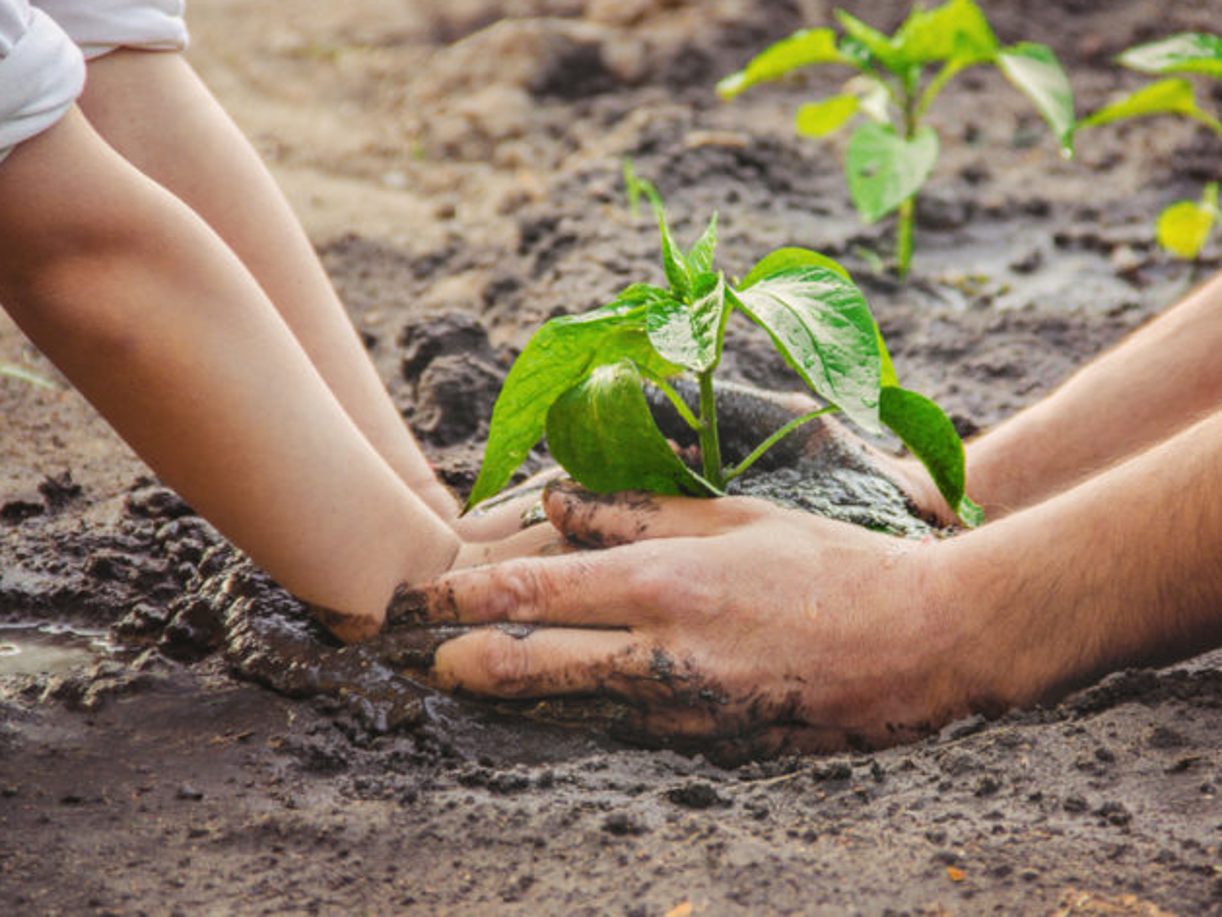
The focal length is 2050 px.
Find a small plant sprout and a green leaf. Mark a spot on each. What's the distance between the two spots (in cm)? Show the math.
Small plant sprout: at (688, 344), depth ≈ 55.9 cm
Green leaf: at (558, 375), depth ≈ 59.0 cm
Difference in the image plane ≈ 3.8 cm
Depth difference = 59.0 - 55.9 = 3.1 cm
Straight-line distance = sqrt(difference in the image plane^2 + depth difference^2) = sqrt(3.8^2 + 3.1^2) = 4.9 cm
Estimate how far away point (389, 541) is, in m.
0.60
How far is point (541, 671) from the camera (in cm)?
57.9
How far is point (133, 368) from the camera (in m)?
0.55
